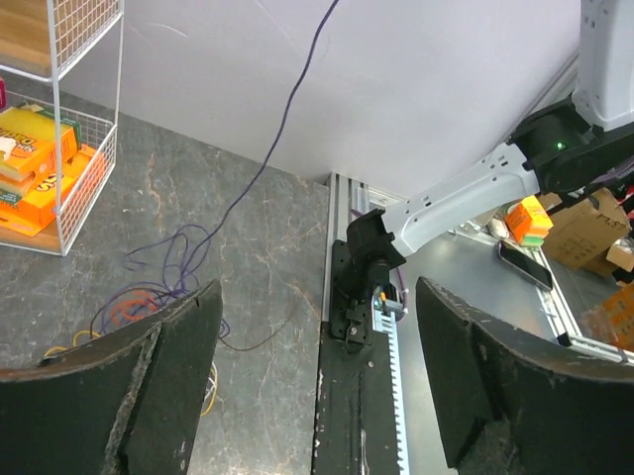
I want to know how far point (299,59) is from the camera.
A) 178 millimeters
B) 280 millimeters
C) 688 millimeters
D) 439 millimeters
C

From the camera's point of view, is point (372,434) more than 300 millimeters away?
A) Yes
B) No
A

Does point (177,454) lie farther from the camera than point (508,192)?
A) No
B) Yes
A

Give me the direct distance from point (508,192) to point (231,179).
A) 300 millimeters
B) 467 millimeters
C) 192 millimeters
B

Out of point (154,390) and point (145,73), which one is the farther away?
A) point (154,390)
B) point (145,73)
B

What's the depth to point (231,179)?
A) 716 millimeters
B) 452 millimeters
A

